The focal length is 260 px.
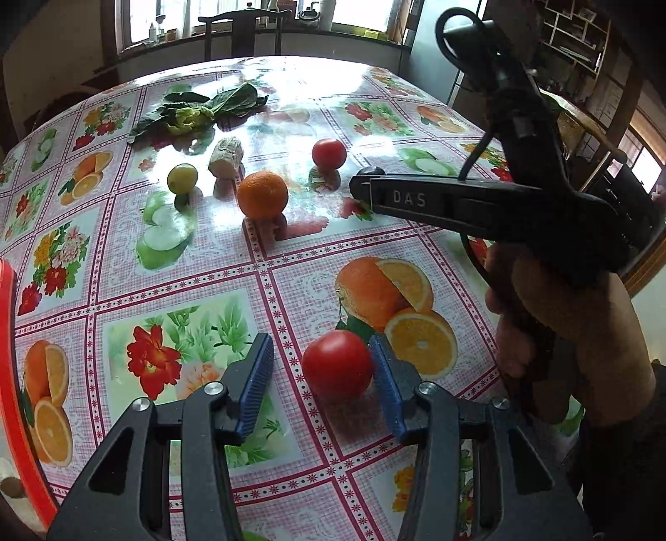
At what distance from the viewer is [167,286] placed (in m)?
0.14

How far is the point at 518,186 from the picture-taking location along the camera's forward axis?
0.231 ft

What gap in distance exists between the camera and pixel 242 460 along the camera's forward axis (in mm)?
93

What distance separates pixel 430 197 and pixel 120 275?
0.616 feet

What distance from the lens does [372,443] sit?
0.10 m

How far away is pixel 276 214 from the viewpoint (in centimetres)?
16.8

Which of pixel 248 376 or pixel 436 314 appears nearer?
pixel 248 376

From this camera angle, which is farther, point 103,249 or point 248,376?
point 103,249

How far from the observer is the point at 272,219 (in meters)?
0.18

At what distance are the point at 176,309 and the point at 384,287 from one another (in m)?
0.13

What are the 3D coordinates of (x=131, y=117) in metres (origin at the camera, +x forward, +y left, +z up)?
(0.234, 0.263, 0.218)

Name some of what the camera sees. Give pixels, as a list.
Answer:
- red tray (7, 361)

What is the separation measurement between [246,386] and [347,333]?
0.05 m

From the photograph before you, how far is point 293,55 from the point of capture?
1.02 m

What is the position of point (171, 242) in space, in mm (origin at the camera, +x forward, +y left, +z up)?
(157, 103, 21)

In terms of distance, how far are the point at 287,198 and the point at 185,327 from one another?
105mm

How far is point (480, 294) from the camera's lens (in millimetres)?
165

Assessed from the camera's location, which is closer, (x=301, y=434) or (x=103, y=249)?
(x=301, y=434)
